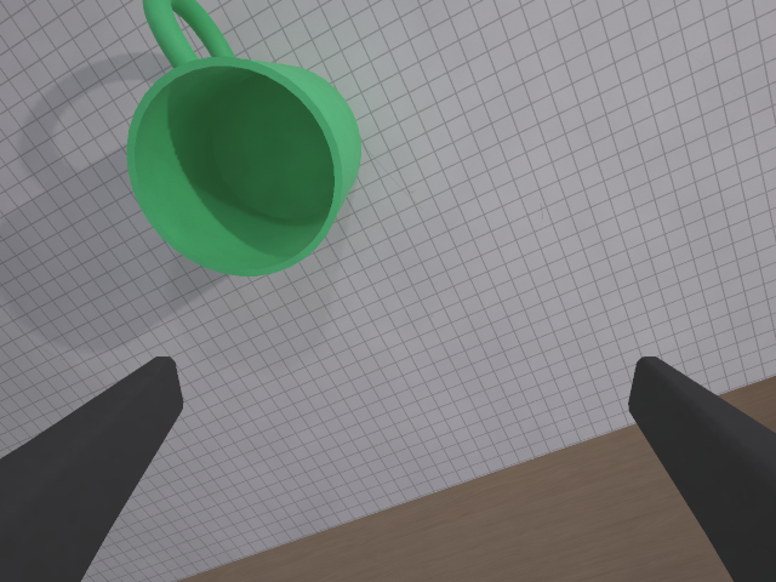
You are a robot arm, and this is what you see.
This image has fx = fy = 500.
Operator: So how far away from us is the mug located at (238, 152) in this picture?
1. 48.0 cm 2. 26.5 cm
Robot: 2
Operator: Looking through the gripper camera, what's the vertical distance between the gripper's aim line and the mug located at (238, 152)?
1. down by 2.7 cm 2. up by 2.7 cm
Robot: 2
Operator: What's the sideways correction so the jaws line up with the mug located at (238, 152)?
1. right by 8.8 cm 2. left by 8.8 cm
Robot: 2
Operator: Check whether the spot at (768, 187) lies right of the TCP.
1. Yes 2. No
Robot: 1
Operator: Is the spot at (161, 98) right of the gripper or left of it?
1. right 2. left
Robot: 2
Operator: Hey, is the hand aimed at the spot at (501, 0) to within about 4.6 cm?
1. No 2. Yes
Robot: 1
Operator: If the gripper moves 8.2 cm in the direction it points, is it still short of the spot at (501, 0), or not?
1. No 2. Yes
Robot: 2
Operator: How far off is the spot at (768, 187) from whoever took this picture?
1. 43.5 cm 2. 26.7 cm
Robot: 2
